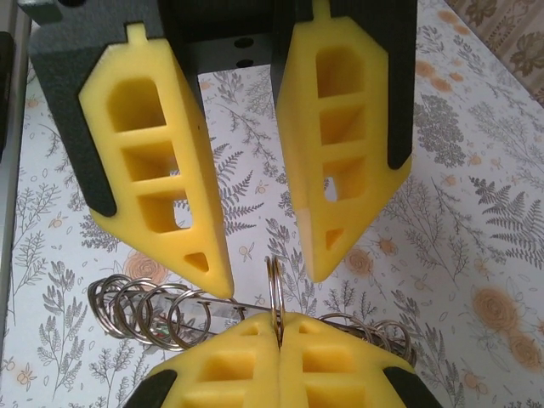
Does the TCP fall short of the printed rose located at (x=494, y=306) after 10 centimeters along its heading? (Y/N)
Y.

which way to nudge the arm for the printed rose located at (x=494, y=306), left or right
Right.

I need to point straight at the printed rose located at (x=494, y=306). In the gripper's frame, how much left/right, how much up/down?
Right: 22.0 centimeters and down: 16.0 centimeters.

